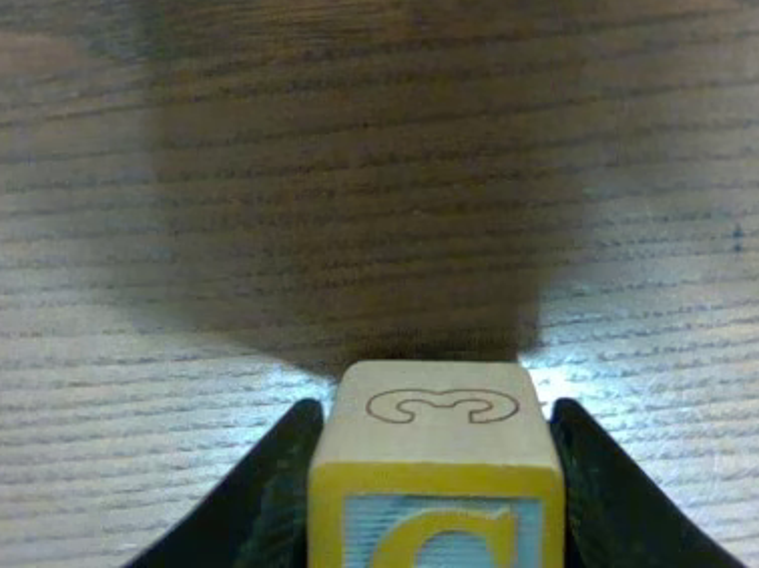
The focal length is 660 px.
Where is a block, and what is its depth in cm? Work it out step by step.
Position in the image: (436, 478)
Opposite edges: (312, 464), (559, 464)
Size in the image = 559 - 312 = 247 px
True size ~ 2.8 cm
Distance from the camera = focal length * true size / size in the image = 660 * 2.8 / 247 = 7.5 cm
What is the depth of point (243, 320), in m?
0.103
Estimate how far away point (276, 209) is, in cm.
9.8
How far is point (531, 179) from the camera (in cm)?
9.9
